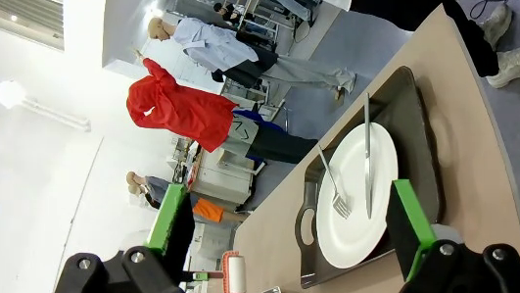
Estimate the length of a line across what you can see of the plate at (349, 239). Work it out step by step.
Real size ≈ 25.7 cm
Edge pixels: (339, 268), (372, 123)
Size in pixels = sqrt((372 - 339)^2 + (268 - 123)^2) = 149 px
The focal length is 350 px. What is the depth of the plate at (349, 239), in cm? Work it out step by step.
Distance from the camera = focal length * real size / size in pixels = 350 * 25.7 / 149 = 60.4 cm
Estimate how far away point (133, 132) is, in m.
4.875
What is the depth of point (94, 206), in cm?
411.7
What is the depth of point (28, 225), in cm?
350.3
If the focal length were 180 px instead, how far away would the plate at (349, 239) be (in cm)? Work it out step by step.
Distance from the camera = focal length * real size / size in pixels = 180 * 25.7 / 149 = 31.0 cm
